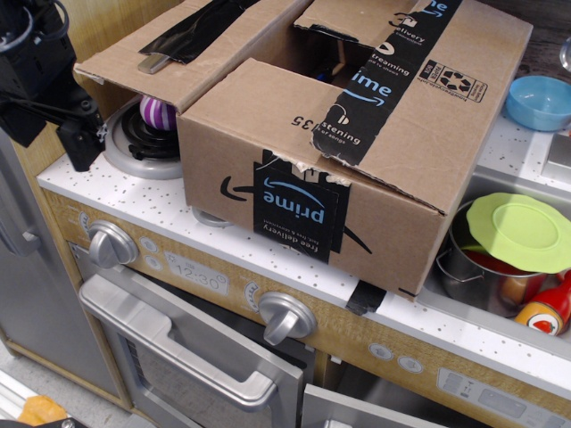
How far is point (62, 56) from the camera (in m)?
0.345
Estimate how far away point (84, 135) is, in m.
0.354
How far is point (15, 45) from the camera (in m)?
0.300
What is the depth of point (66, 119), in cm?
34.6
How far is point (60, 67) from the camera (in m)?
0.346
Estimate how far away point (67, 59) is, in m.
0.349
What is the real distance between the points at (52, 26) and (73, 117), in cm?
5.5
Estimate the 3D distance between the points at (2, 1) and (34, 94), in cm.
6.2
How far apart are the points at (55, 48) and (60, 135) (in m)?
0.053
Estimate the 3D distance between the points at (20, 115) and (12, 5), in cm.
10.4
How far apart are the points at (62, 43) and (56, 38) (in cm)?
0.6
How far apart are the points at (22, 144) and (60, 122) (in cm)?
5.9
